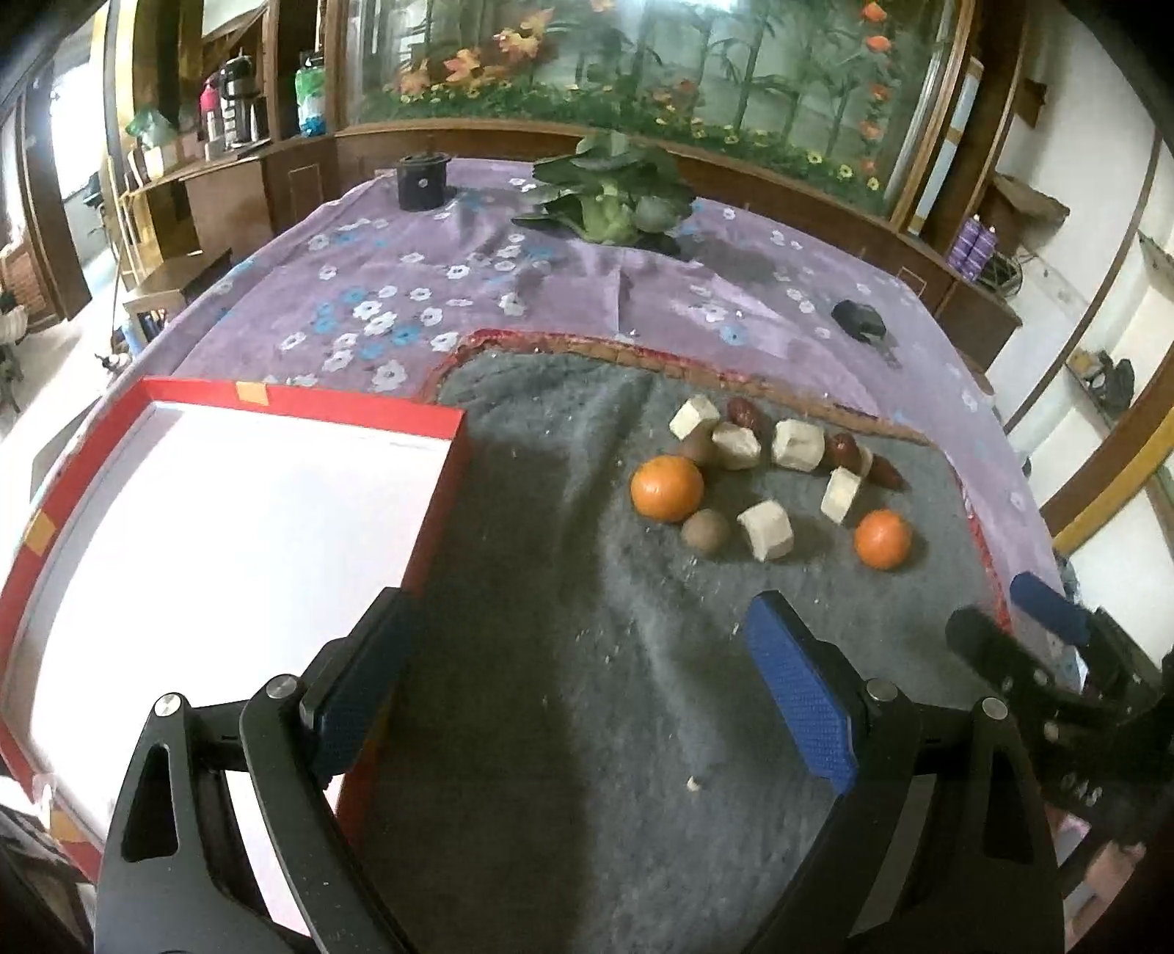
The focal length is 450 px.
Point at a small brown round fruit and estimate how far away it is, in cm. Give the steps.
Location: (706, 531)
Edge pixels: (693, 549), (718, 512)
Span in pixels = sqrt((718 - 693)^2 + (549 - 512)^2) = 45 px
Real span ≈ 2.0 cm
Distance from the camera = focal length * real span / span in pixels = 450 * 2.0 / 45 = 20.0 cm
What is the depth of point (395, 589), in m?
0.102
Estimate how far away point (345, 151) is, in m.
0.985
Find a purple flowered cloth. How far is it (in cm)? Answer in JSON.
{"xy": [360, 299], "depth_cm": 30.6}
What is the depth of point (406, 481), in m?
0.200
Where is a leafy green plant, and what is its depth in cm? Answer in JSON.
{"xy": [617, 194], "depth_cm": 35.9}
